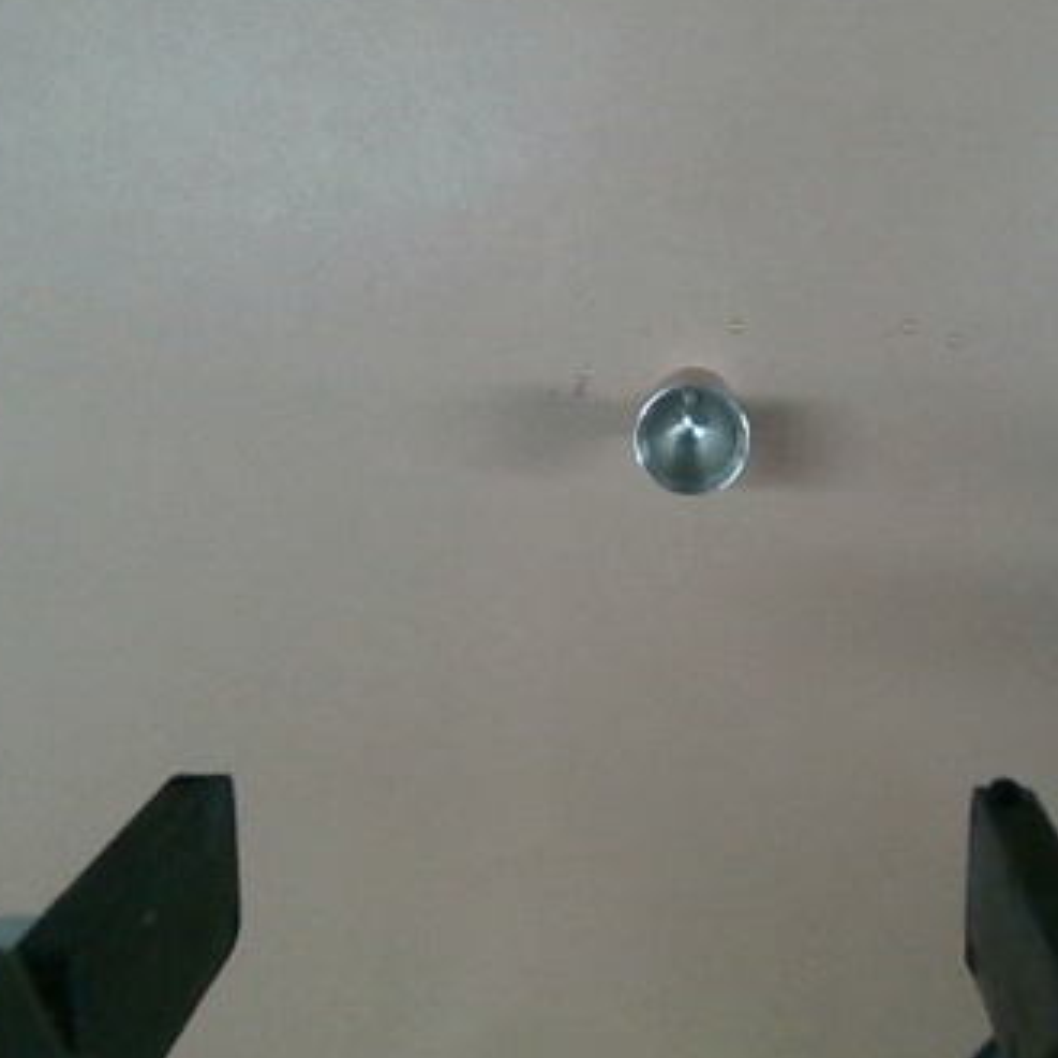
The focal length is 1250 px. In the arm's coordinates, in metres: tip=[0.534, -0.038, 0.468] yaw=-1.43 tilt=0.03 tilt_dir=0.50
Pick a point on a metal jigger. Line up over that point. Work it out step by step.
Metal jigger: pixel (693, 435)
Spot straight below the gripper: (669, 453)
Offset right in the image ≈ 0.011 m
Offset up in the image ≈ 0.008 m
Image right, in the arm's axes = (cos(yaw), sin(yaw)) = (cos(-1.43), sin(-1.43)) = (0.140, -0.990)
Image up, in the arm's axes = (-sin(yaw), cos(yaw)) = (0.990, 0.140)
Move = offset right × image right + offset up × image up = 0.011 × (0.140, -0.990) + 0.008 × (0.990, 0.140) = (0.009, -0.010) m
Target = tip + move = (0.534, -0.038) + (0.009, -0.010) = (0.543, -0.048) m
Distance to move = √(0.009² + (-0.010)²) = 0.013 m
Lined up already (within 0.02 m)? 0.013 < 0.02, so yes
